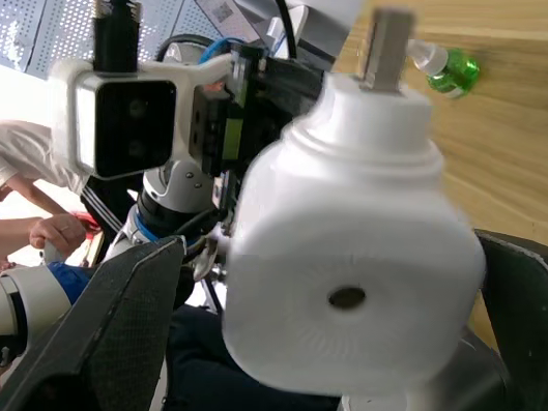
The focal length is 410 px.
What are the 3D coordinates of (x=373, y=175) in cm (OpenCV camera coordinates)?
(1.8, -0.5, 7.2)

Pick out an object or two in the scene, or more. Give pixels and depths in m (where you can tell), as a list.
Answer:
- person (2,164)
- heater (349,257): 0.076 m

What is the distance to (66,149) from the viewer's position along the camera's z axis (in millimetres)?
160

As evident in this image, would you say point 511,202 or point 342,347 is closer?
point 342,347

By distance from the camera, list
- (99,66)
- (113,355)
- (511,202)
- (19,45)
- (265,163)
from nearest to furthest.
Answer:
(113,355)
(265,163)
(99,66)
(511,202)
(19,45)

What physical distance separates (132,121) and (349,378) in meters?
0.126

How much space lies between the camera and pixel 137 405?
73 mm

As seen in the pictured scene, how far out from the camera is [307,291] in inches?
3.31

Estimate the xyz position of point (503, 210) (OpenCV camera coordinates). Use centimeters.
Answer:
(18.5, 0.5, 31.4)

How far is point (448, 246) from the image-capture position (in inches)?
2.85

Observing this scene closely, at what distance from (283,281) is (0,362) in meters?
0.281

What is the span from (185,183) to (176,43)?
0.095 m

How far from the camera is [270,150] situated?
0.299 ft

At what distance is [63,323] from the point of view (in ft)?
0.216

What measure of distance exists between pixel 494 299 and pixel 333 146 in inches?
2.06

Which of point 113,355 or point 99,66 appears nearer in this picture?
point 113,355

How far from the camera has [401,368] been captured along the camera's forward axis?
0.300ft

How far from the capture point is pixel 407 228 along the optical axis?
2.83 inches
